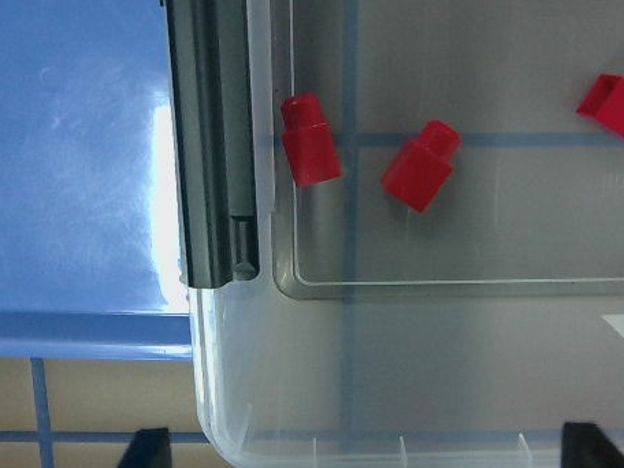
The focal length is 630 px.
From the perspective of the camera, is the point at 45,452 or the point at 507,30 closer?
the point at 507,30

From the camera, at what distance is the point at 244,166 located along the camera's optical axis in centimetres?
28.1

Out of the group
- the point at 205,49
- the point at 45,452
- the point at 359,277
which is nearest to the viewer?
the point at 205,49

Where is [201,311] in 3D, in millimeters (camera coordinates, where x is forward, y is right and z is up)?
(295, -51, -36)

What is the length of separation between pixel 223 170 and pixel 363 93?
0.617 ft

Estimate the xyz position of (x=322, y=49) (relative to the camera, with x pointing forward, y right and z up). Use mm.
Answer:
(428, 7, 125)

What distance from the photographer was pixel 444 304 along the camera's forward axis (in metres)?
0.480

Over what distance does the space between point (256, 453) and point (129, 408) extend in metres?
0.228

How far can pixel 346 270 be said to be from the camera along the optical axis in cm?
47.1

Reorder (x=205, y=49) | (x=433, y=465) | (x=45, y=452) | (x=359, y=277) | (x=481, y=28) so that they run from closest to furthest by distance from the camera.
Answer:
(x=205, y=49)
(x=433, y=465)
(x=481, y=28)
(x=359, y=277)
(x=45, y=452)

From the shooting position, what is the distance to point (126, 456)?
13.3 centimetres

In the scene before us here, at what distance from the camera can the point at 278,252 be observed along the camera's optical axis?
467 mm

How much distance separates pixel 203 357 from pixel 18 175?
0.783ft

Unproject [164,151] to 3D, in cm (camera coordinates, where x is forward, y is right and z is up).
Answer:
(44.8, -10.4, 5.9)

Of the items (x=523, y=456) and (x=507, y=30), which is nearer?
(x=523, y=456)

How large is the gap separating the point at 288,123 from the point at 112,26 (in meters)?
0.138

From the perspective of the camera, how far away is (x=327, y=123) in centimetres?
41.0

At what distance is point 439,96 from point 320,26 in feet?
0.312

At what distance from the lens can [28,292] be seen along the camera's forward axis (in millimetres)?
476

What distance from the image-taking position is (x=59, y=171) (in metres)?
0.452

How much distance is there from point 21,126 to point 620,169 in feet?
1.396

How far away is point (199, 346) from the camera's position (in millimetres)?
303

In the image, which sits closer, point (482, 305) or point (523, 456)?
point (523, 456)
